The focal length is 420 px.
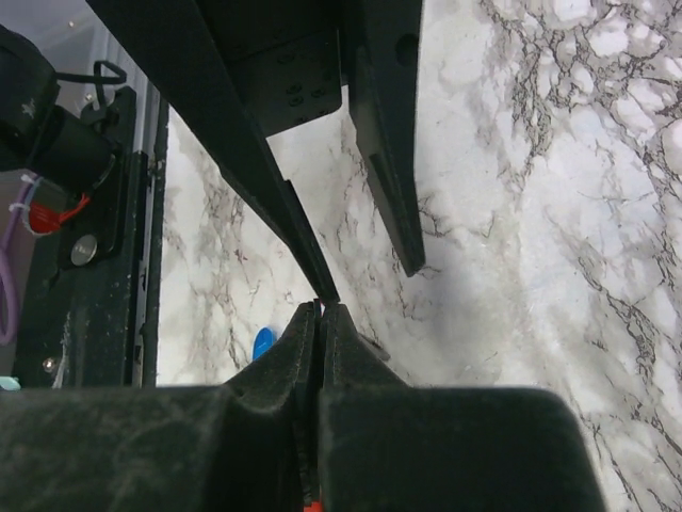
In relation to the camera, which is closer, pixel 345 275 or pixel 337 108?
pixel 337 108

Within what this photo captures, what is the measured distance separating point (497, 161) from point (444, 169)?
1.31 inches

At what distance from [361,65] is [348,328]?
7.8 cm

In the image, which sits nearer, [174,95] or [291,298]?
[174,95]

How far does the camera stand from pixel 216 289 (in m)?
0.315

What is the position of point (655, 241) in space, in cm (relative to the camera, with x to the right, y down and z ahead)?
(16.7, -0.9, 22.1)

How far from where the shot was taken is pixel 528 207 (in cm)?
25.2

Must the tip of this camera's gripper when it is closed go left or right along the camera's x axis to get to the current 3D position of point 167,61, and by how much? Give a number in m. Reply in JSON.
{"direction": "left", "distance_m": 0.038}

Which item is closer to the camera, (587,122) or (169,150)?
(587,122)

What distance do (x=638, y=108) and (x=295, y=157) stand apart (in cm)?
23.2

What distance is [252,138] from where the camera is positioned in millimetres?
124

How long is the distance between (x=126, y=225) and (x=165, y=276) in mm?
82

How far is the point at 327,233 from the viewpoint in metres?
0.296

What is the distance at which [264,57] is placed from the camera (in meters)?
0.137

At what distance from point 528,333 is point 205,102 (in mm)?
198

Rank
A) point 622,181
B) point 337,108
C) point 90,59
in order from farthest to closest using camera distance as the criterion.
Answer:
point 90,59
point 622,181
point 337,108

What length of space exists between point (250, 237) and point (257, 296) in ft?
0.159

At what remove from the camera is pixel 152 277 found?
1.144ft

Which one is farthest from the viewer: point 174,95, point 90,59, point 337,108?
point 90,59

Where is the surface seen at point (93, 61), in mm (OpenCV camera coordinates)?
(-304, -239, 500)

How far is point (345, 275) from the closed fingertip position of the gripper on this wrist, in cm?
13.1

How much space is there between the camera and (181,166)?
1.241 feet

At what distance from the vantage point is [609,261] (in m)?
0.225

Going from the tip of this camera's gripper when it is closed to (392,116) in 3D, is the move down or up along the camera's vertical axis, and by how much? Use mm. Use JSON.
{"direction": "up", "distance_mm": 64}

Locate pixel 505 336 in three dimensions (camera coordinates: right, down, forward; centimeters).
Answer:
(9.0, 4.3, 23.1)

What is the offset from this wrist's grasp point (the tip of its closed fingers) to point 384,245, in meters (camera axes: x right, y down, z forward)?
(0.032, -0.028, 0.128)

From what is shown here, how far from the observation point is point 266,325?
288 mm
